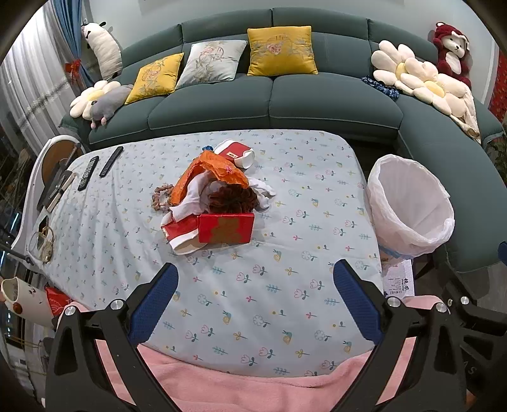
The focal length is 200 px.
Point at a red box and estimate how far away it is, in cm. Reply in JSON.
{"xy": [233, 228], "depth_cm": 32.9}
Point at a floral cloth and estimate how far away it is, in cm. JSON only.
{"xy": [257, 308], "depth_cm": 27.6}
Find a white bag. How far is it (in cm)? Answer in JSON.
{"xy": [412, 213], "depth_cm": 44.8}
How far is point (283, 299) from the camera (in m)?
0.28
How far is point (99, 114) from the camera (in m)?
0.97
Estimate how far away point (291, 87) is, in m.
0.87
